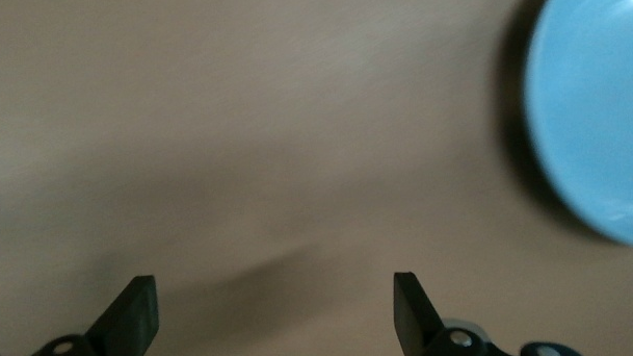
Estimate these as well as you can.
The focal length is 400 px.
My fingers vs the blue plate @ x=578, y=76: how far apart, left to right? Tell me briefly.
I'd say 18.2 cm to the right.

Robot, how far forward along the approach axis is the blue plate from your fingertips? Tell me briefly.
Something like 9.1 cm.

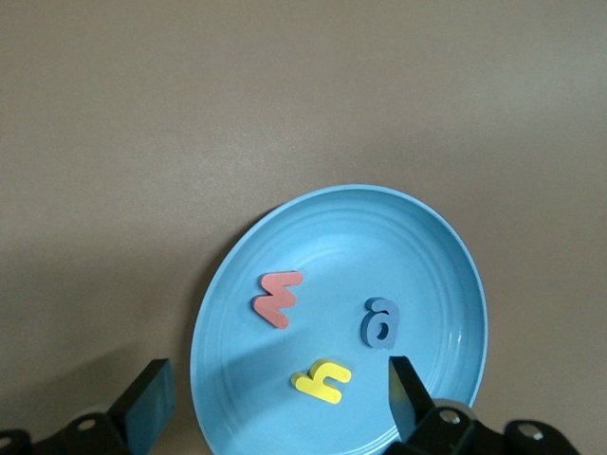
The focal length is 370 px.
My fingers vs the blue plate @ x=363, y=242: how far apart, left to right? Tell me briefly.
I'd say 5.0 cm to the right.

Robot, how far forward along the approach axis is the blue plate from your fingertips? Tell me briefly.
Something like 8.2 cm.

